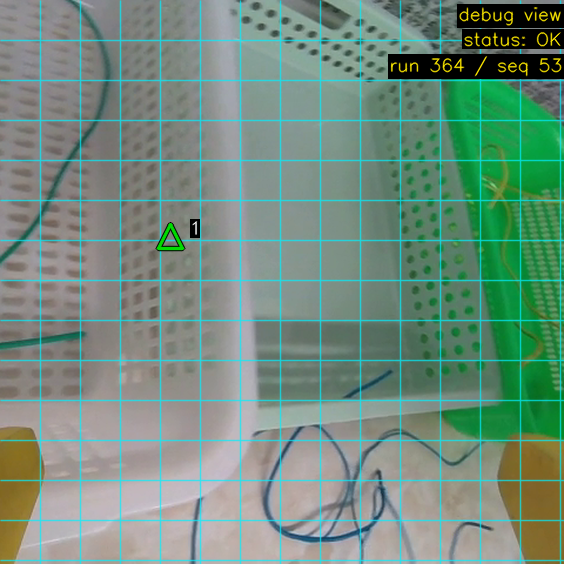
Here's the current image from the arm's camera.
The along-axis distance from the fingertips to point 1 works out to 6.2 inches.
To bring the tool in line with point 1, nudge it left.
